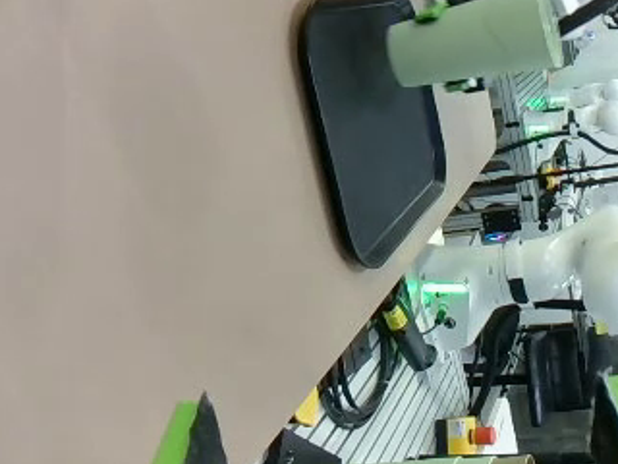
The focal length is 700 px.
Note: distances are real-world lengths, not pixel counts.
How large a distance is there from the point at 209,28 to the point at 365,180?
0.848 feet

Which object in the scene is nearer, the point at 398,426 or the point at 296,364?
the point at 296,364

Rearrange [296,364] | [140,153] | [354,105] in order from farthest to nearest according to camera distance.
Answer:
[354,105] > [296,364] > [140,153]

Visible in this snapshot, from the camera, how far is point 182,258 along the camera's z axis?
17.10 inches

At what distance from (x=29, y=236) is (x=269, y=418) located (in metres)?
0.244

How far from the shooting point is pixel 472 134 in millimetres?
1093

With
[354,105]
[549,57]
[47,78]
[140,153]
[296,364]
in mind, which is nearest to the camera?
[47,78]

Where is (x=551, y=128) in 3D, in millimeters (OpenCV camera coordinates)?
(962, -407, 2648)

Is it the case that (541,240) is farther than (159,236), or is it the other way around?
(541,240)

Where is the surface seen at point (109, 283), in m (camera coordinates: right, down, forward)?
(-0.110, 0.029, 0.374)

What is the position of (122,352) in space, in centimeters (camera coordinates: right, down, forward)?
(-10.5, 6.8, 37.9)

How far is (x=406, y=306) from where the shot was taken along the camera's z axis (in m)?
1.067

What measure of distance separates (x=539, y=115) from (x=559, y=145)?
0.150 metres

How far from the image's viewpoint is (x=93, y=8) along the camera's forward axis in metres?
0.372

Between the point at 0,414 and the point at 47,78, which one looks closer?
the point at 0,414

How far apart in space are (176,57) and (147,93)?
42 millimetres

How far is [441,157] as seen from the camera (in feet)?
2.938

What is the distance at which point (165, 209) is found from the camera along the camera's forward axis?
42.3 centimetres

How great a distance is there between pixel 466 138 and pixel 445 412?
52.1cm

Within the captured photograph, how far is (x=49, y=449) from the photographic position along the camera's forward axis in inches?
12.73

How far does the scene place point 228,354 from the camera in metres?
0.468

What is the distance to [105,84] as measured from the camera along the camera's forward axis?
0.382 meters

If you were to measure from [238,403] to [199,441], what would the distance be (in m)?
0.351
